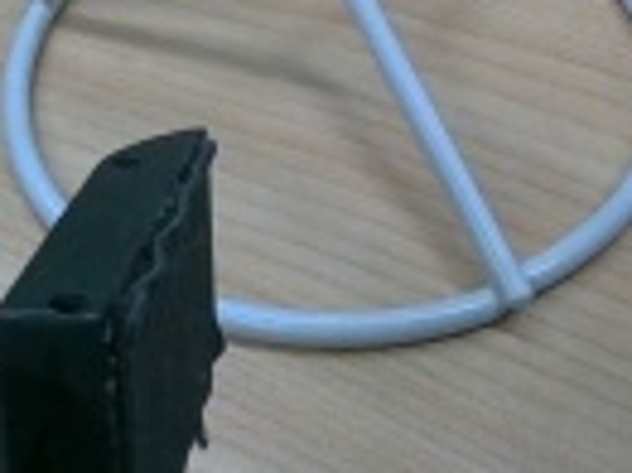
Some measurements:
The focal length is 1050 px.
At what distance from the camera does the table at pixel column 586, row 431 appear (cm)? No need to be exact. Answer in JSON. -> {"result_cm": 16}
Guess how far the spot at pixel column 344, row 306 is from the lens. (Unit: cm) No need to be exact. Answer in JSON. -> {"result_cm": 18}
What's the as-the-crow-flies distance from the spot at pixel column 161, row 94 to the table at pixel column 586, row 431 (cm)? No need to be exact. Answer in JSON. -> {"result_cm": 11}
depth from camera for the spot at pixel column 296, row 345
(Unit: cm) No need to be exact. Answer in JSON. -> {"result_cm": 18}
